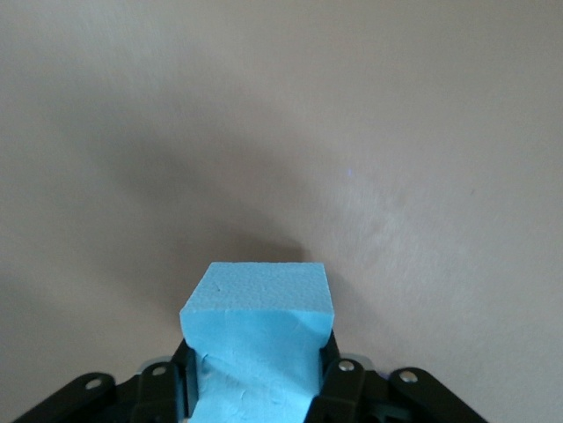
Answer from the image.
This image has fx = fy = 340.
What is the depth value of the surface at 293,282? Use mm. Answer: Around 151 millimetres
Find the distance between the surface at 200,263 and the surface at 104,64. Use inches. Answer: Around 5.1 inches
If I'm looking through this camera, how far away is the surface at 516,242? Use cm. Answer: Around 19.9 centimetres
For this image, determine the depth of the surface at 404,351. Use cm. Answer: Around 20.7 centimetres
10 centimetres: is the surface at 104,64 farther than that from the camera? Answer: Yes
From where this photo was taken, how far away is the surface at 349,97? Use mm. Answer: Around 194 millimetres
